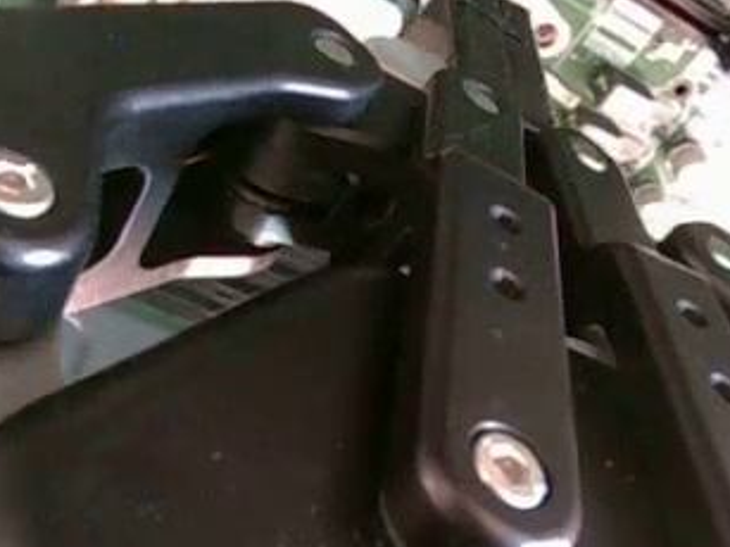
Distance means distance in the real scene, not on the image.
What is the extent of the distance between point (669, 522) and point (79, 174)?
54 mm

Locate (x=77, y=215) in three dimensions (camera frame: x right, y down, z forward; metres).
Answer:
(-0.022, -0.004, 0.073)

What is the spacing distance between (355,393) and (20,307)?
0.085 feet

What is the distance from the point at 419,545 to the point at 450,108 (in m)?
0.061

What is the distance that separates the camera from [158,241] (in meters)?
0.104

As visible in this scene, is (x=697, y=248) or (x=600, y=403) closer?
(x=600, y=403)

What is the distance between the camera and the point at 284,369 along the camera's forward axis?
71 millimetres

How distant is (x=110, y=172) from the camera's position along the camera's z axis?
0.316 ft

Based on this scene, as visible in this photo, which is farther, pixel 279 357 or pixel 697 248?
pixel 697 248

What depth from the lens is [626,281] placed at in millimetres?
93

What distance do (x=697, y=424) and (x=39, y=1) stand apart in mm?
167

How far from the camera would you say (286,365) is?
7.2 centimetres

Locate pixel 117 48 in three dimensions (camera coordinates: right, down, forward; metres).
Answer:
(-0.023, -0.021, 0.092)

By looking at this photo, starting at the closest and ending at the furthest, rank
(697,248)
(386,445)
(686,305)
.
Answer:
(386,445) < (686,305) < (697,248)

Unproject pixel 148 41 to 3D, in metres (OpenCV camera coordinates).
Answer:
(-0.021, -0.022, 0.095)

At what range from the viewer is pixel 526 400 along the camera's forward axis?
0.230ft

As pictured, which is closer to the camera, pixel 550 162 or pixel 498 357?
pixel 498 357

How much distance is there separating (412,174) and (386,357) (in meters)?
0.031

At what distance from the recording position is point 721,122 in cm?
20.6

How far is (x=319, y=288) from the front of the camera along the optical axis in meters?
0.081

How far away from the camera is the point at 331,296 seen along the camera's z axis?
0.081 metres

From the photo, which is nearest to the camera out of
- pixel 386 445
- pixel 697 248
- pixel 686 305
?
pixel 386 445
